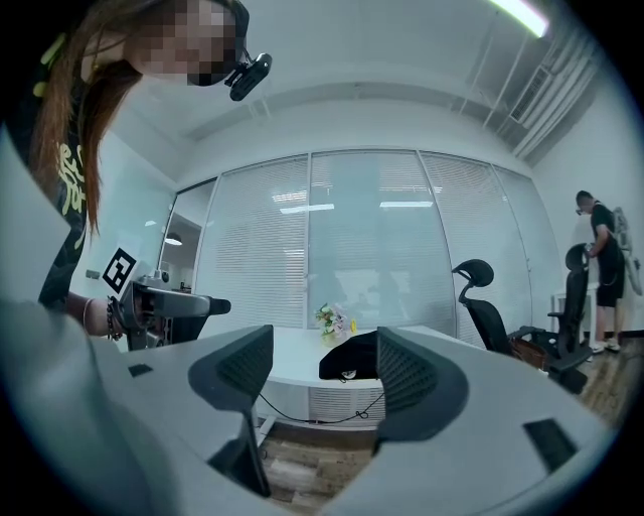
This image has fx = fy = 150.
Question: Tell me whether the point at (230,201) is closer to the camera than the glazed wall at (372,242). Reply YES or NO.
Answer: NO

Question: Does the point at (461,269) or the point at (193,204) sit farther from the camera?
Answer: The point at (193,204)

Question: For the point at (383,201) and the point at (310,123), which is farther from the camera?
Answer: The point at (310,123)

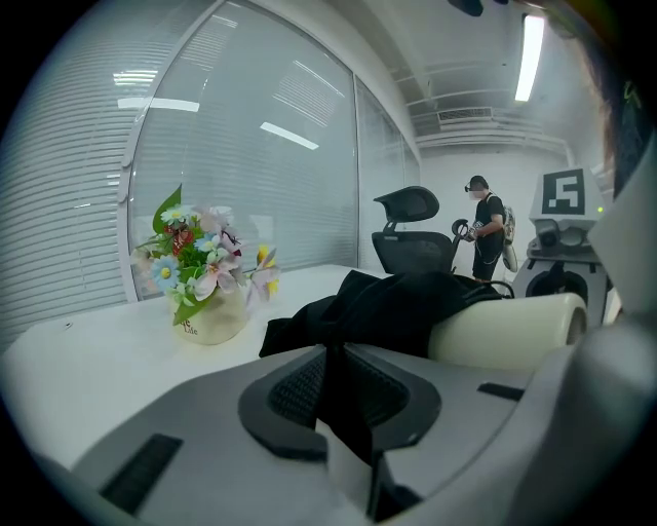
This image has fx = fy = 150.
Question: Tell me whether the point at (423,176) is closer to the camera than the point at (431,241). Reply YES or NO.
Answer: NO

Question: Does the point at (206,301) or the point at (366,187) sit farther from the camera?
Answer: The point at (366,187)

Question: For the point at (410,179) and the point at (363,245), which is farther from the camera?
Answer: The point at (410,179)

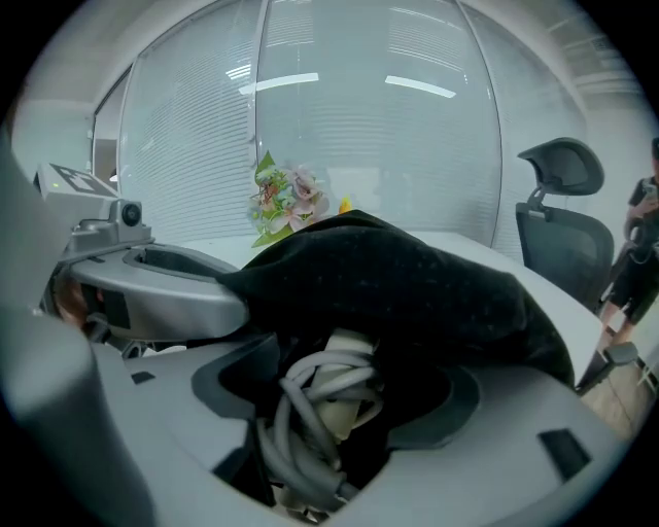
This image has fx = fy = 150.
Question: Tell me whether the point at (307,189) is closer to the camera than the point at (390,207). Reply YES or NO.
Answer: YES

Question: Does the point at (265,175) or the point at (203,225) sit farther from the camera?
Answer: The point at (203,225)

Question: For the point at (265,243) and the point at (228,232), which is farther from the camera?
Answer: The point at (228,232)

